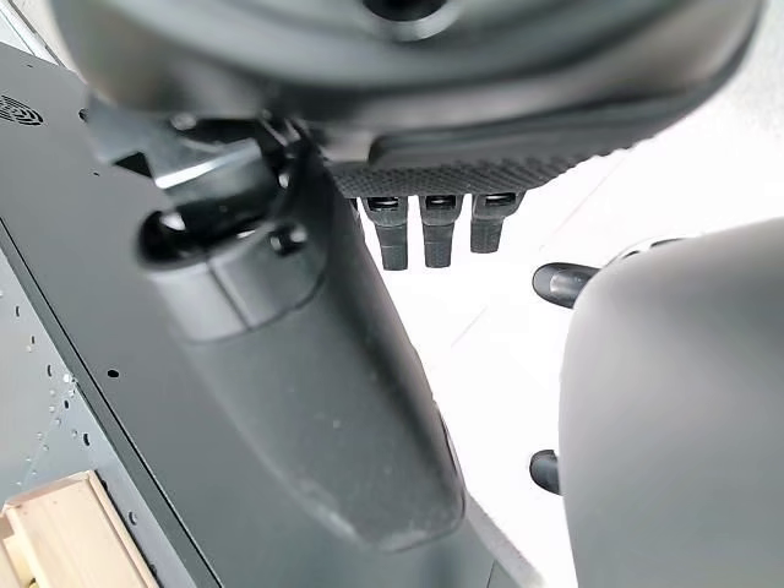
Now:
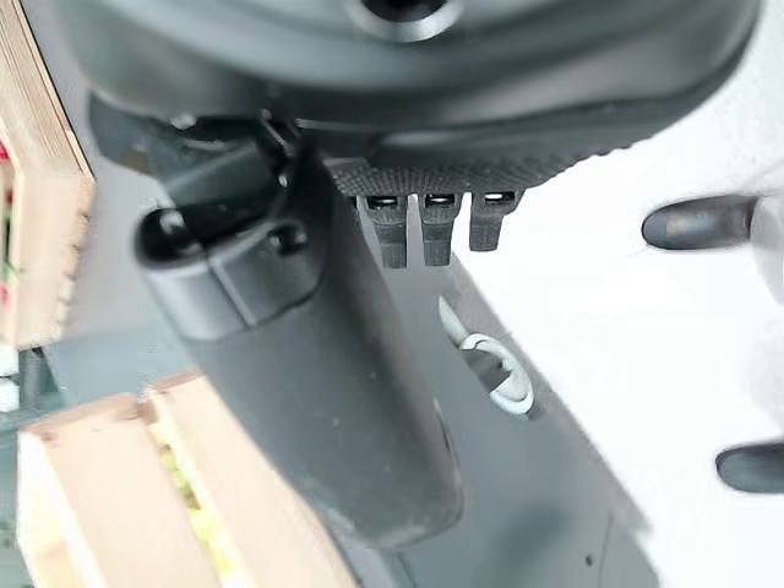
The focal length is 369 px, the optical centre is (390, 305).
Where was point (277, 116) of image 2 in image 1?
on the gripper
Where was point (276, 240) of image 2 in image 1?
on the gripper
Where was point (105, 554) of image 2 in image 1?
out of view
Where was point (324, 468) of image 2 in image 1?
on the gripper
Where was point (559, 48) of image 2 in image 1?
on the gripper
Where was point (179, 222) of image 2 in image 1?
on the gripper
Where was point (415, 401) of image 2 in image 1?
on the gripper
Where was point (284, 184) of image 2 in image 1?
on the gripper
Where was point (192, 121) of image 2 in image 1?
on the gripper
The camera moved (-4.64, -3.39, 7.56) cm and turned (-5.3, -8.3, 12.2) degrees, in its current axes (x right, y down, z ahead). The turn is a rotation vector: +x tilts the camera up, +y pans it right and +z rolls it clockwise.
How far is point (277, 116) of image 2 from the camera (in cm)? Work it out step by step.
Match in image 1: it moves with the camera, so can't triangulate
Estimated depth ~ 5.0 cm
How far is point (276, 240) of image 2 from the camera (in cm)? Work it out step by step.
Match in image 1: it moves with the camera, so can't triangulate
Estimated depth ~ 5.2 cm
